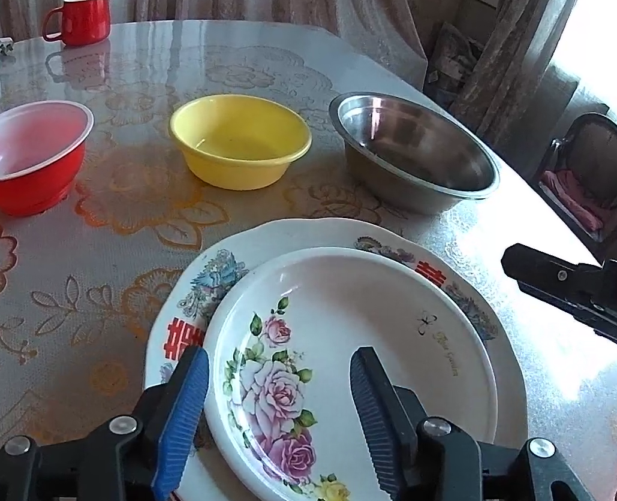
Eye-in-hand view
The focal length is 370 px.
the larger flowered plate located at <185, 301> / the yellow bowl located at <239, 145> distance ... 203 mm
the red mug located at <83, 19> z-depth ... 434 mm
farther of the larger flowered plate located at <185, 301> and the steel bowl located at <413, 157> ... the steel bowl
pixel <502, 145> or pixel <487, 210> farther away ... pixel <502, 145>
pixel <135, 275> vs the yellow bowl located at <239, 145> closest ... pixel <135, 275>
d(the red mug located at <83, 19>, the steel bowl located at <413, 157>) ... 557 mm
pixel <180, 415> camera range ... 84 mm
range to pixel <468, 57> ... 2094 mm
